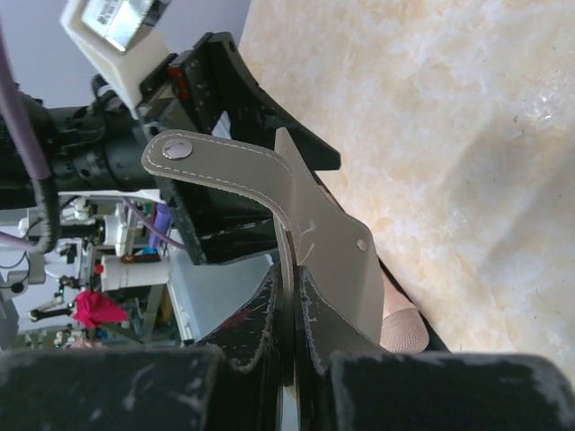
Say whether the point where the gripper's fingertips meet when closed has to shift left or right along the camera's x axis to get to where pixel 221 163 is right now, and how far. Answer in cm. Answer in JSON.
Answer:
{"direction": "left", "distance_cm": 2.3}

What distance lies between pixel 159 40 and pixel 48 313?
3023 millimetres

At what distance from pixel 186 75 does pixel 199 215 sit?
8.0 cm

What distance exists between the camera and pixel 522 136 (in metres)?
0.272

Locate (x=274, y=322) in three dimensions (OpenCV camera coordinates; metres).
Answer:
(-0.003, 0.025, 0.090)

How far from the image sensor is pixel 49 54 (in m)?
0.640

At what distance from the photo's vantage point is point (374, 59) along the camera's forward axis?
0.402 metres

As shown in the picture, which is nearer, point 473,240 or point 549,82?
point 549,82

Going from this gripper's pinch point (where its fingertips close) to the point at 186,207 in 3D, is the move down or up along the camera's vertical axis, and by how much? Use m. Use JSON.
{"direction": "up", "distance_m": 0.025}

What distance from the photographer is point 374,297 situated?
169 millimetres

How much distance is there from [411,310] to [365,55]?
0.268 m

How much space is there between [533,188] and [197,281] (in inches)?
28.24

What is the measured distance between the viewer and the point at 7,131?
19.3 centimetres

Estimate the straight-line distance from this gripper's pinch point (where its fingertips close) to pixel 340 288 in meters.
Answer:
0.022

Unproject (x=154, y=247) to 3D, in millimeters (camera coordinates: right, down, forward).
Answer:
(-379, 91, 1119)

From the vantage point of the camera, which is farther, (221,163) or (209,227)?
(209,227)

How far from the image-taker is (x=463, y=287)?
313mm

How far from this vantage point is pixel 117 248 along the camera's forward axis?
4.795ft

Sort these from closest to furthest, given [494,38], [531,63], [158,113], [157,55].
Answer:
1. [158,113]
2. [157,55]
3. [531,63]
4. [494,38]

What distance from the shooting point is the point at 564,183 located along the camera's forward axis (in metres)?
0.249

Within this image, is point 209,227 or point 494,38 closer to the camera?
point 209,227

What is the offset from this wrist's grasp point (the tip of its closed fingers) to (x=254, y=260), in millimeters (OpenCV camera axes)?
(-53, 51, 474)

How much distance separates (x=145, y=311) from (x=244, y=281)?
318.6cm

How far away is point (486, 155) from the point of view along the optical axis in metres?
0.296

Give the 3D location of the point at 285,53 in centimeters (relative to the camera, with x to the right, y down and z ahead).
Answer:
(-0.3, -23.2, 55.6)

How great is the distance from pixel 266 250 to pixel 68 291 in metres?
3.079

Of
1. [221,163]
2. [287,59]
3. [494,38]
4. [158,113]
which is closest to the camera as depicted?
[221,163]
